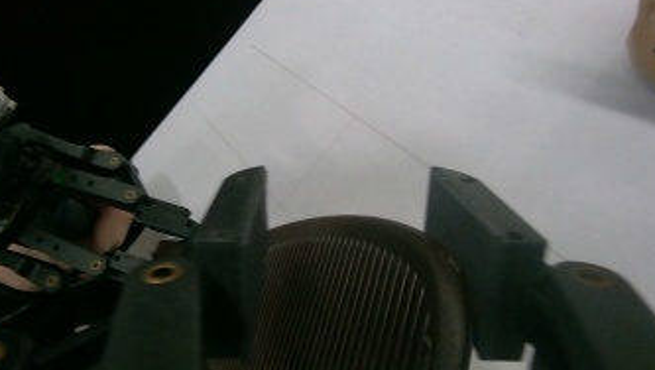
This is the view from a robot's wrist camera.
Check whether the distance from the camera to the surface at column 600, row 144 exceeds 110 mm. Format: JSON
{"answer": true}
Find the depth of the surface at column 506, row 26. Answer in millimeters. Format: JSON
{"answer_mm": 291}
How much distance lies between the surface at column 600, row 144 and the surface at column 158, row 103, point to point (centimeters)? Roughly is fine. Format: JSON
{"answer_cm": 98}
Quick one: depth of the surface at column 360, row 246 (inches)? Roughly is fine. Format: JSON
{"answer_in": 4}
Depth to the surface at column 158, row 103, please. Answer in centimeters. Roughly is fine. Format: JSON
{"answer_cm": 102}
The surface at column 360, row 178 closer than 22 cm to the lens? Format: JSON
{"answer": false}
